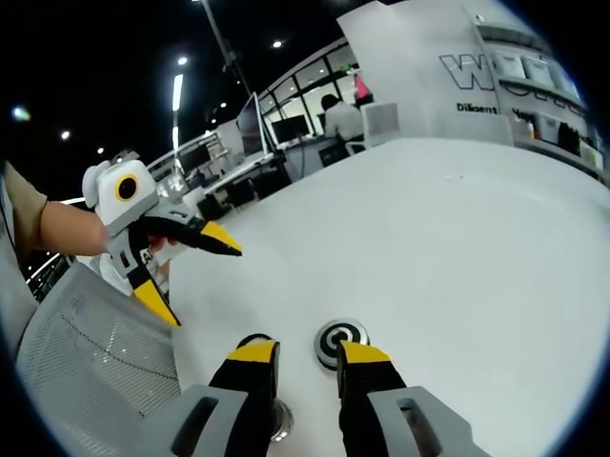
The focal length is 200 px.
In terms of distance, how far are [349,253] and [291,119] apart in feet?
8.32

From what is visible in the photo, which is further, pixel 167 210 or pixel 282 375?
pixel 167 210

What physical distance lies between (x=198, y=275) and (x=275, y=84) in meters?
4.45

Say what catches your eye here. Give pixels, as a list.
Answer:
- dark round metal wheel (339, 339)

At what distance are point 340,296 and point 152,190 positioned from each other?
241mm

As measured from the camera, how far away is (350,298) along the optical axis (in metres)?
0.19

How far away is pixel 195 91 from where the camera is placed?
2340mm

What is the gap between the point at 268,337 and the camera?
0.591 ft

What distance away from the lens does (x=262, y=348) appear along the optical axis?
0.10 m

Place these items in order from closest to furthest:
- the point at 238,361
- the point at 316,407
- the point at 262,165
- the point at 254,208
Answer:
1. the point at 238,361
2. the point at 316,407
3. the point at 254,208
4. the point at 262,165

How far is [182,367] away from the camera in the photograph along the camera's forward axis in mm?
167

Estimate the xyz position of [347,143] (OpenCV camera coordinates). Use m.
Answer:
(0.385, -0.956, 1.748)

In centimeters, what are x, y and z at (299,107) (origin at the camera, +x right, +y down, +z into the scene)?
(-15.4, -277.7, 346.1)

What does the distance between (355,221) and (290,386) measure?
25.4 centimetres

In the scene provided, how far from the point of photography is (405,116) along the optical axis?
1804 mm

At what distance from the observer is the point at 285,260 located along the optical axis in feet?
0.94

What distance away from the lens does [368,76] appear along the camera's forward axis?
1732mm

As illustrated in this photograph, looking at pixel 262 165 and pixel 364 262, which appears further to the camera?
pixel 262 165
